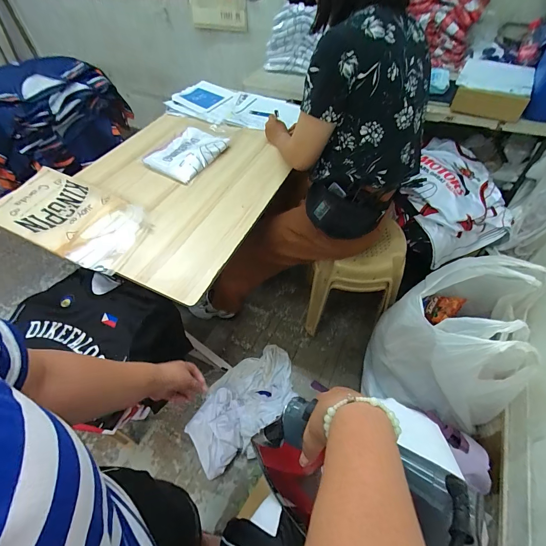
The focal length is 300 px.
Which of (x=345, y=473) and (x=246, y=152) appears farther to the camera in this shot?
(x=246, y=152)

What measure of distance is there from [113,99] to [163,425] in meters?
1.355

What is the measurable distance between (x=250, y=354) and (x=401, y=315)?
65.6 cm

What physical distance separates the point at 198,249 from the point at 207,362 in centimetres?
63.0

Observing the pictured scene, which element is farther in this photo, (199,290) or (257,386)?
(257,386)

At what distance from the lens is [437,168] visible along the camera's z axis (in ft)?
3.409

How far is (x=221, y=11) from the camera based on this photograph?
1400 mm

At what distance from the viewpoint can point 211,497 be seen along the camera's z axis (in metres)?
0.999

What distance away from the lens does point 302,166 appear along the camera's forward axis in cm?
92.2

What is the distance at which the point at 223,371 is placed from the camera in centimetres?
122.7

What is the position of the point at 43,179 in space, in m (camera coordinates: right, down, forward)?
(-0.674, -0.275, 0.881)

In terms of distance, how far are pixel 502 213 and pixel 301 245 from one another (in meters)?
0.752

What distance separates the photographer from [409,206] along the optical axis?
42.06 inches

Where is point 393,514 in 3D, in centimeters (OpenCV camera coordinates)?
(7.6, 15.2, 18.9)

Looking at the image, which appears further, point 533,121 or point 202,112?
point 202,112

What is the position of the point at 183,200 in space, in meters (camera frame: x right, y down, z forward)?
(-0.273, -0.220, 0.911)

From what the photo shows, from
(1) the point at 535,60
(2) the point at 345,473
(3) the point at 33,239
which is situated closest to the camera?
(2) the point at 345,473

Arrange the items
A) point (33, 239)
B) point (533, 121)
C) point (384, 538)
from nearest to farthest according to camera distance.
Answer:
point (384, 538), point (33, 239), point (533, 121)

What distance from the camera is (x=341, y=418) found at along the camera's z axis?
0.268 meters

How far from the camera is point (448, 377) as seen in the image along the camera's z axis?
0.734 m

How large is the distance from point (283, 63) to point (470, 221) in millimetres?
997

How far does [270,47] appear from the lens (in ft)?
4.140

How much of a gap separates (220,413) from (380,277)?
28.86 inches
